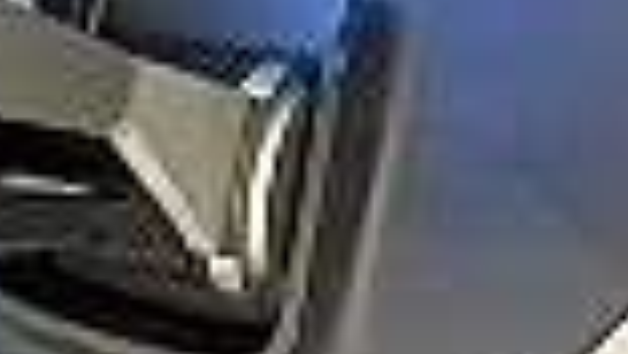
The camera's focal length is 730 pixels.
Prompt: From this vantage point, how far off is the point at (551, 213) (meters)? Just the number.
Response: 0.372

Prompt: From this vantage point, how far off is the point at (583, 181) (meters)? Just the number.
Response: 0.370

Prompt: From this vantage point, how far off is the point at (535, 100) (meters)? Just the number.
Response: 0.376

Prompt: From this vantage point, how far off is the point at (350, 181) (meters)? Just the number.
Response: 0.390

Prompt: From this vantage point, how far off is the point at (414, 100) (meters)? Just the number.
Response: 0.386

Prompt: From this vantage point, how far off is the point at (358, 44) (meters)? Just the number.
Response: 0.396

